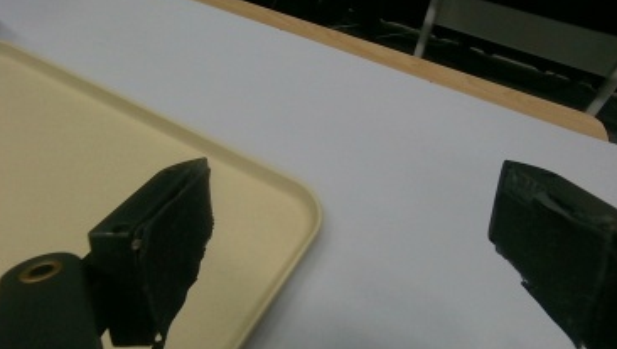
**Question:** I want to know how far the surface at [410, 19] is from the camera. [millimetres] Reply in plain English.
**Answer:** The surface at [410, 19] appears at a camera distance of 1763 mm.

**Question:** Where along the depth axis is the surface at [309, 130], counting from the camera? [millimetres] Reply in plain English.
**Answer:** The range from the camera to the surface at [309, 130] is 324 mm.

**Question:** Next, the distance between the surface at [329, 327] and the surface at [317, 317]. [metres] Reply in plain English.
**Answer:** The vector from the surface at [329, 327] to the surface at [317, 317] has a length of 0.008 m.

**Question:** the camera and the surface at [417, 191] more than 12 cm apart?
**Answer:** Yep

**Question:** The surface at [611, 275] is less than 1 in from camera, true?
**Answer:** Nope

